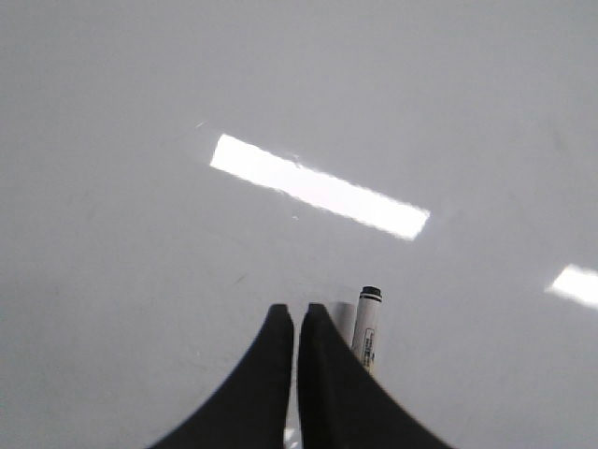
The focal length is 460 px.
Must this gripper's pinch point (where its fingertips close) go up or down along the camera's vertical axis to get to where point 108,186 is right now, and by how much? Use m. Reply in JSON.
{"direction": "up", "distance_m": 0.045}

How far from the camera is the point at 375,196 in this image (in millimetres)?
356

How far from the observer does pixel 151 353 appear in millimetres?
267

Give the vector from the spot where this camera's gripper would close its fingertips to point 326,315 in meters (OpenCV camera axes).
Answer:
(0.006, -0.008, -0.013)

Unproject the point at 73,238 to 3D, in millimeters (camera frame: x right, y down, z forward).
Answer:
(-129, 19, 264)

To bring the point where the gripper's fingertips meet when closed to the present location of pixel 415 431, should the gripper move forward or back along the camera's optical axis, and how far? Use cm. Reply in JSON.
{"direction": "back", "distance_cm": 5.0}

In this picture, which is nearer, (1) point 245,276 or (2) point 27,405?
(2) point 27,405

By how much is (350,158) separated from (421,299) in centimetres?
12.0

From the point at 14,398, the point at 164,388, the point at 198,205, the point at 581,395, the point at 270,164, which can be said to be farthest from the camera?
the point at 581,395

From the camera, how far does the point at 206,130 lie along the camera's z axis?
31.0 cm

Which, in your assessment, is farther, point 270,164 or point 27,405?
point 270,164

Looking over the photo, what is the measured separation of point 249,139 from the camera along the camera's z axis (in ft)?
1.05

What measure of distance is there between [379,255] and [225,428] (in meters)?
0.29

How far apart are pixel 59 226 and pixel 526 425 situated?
1.178 ft

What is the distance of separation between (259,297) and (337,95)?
168 millimetres

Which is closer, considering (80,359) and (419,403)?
(80,359)

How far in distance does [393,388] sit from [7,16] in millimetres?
341

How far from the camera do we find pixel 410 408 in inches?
12.74

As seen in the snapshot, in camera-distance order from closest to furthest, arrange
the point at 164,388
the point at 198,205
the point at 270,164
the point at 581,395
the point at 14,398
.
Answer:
the point at 14,398, the point at 164,388, the point at 198,205, the point at 270,164, the point at 581,395

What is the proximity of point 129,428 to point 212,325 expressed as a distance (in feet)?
0.23

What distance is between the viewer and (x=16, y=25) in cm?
27.5

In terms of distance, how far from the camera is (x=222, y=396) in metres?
0.07

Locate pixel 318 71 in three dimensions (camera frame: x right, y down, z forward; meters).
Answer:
(0.014, -0.104, 0.358)

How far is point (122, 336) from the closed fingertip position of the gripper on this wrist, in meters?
0.18

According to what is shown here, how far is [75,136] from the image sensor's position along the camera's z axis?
10.86 inches

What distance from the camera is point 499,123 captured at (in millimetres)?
427

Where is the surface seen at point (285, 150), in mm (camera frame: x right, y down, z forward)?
(-10, -40, 331)
